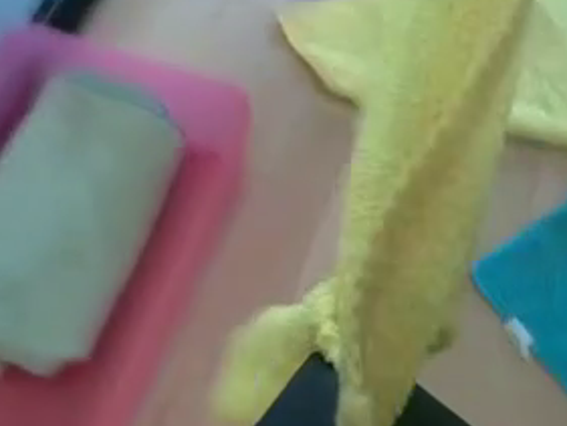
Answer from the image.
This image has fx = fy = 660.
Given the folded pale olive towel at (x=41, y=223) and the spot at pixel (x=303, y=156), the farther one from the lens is the spot at pixel (x=303, y=156).
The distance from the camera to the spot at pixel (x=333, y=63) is 52.3 centimetres.
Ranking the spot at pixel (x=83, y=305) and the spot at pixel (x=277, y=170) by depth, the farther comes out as the spot at pixel (x=277, y=170).
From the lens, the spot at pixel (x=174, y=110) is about 48.1 centimetres away.
